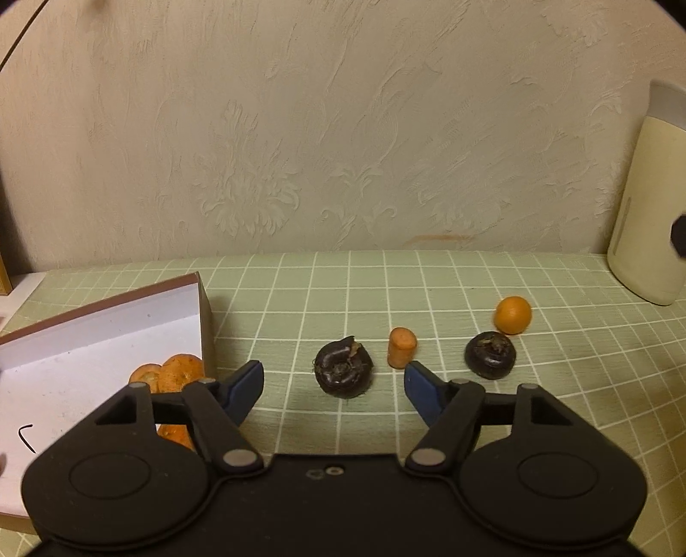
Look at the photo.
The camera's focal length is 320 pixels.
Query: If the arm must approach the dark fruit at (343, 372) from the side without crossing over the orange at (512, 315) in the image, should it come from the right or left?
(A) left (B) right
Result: A
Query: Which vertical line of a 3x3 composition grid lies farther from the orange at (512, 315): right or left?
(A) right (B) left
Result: B
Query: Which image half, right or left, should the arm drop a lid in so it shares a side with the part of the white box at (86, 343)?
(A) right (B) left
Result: B
